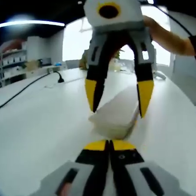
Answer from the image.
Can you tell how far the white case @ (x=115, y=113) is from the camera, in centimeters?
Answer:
Approximately 13.5 centimeters.
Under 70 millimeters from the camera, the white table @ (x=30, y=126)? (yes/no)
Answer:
no
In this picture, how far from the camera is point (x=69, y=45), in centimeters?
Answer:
Roughly 343.4 centimeters.
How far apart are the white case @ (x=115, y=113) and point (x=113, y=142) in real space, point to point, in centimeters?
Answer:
About 4.9 centimeters, straight-line.
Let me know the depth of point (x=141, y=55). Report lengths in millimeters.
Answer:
About 103 millimeters.
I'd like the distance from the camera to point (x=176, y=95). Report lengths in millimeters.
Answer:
It's 303 millimeters away.
